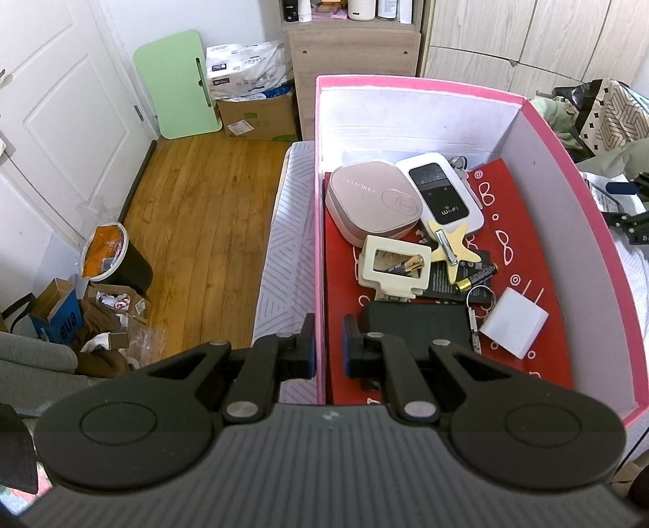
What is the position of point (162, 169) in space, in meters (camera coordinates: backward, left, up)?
(-1.371, 0.855, 0.428)

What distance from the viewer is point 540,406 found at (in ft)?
0.166

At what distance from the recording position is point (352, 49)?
875 millimetres

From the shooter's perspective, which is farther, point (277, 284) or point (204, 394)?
point (277, 284)

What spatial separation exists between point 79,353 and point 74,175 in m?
0.695

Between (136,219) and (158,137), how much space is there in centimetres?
60.9

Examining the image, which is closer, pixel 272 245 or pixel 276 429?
pixel 276 429

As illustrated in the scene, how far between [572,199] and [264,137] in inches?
54.41

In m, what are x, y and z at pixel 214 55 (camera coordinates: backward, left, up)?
(-0.979, 0.455, 0.793)

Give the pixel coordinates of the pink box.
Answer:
[321,244]

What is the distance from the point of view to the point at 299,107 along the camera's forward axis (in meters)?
1.107

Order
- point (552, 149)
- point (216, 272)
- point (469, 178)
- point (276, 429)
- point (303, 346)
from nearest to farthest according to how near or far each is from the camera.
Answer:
1. point (276, 429)
2. point (303, 346)
3. point (552, 149)
4. point (469, 178)
5. point (216, 272)

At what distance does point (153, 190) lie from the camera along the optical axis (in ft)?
4.268

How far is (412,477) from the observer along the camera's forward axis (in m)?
0.040

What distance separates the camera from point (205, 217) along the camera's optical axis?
119.3 cm

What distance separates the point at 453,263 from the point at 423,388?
177 mm

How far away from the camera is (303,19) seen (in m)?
0.826

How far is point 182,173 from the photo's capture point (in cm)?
133.7
